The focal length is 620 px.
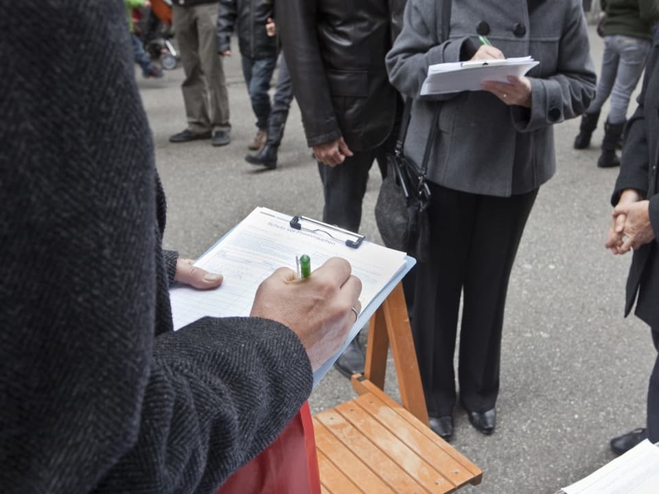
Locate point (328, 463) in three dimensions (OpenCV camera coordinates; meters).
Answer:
(0.00, 0.51, 1.48)

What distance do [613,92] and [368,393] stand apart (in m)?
3.67

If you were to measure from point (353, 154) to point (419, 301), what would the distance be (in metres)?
0.62

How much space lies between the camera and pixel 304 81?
215 centimetres

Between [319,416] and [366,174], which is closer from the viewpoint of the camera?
[319,416]

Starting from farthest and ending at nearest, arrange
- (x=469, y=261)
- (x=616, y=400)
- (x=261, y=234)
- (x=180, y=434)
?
1. (x=616, y=400)
2. (x=469, y=261)
3. (x=261, y=234)
4. (x=180, y=434)

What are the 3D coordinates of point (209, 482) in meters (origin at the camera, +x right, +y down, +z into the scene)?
(-0.14, 0.27, 0.70)

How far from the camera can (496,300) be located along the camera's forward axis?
2008 mm

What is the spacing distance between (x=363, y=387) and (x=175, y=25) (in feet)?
13.4

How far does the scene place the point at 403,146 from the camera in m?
1.92

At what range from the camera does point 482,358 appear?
211cm

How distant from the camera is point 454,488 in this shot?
1390 millimetres

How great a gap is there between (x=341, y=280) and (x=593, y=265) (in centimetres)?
271

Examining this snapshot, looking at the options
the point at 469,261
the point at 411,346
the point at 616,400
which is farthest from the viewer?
the point at 616,400

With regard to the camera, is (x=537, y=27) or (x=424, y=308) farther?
(x=424, y=308)

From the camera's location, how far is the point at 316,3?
209 centimetres

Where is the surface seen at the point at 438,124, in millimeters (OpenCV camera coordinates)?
(311, -348, 1765)

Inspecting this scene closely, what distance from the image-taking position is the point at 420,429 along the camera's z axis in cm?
155

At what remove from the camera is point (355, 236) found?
1.25 meters

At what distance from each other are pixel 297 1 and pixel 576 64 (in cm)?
90

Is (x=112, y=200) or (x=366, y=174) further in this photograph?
(x=366, y=174)

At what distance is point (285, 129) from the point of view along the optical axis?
5.77m

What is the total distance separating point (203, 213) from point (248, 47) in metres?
1.37
